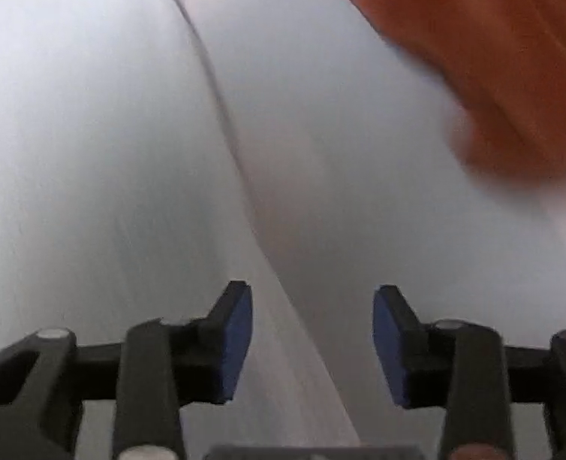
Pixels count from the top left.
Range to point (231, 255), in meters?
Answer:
0.248
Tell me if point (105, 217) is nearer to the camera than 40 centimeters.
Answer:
yes
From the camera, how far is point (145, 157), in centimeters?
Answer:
26.6
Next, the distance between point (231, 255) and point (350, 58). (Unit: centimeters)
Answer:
12.0
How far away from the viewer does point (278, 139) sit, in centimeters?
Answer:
26.7
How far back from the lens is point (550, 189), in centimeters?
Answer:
23.7
